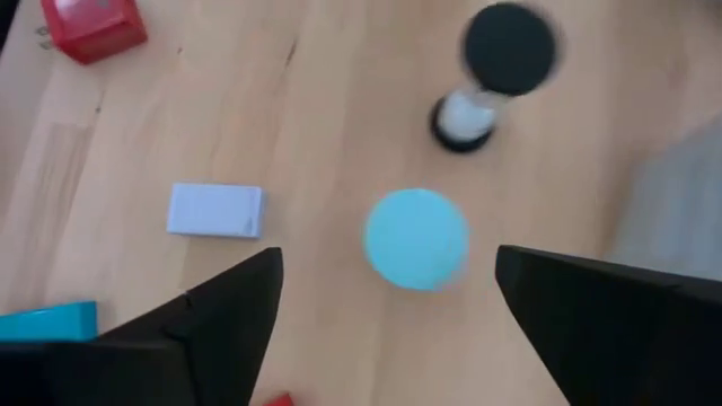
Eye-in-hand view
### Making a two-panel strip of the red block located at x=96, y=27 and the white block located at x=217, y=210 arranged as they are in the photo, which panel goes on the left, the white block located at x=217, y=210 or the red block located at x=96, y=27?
The red block

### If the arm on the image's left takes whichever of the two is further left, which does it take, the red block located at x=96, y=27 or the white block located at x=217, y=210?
The red block

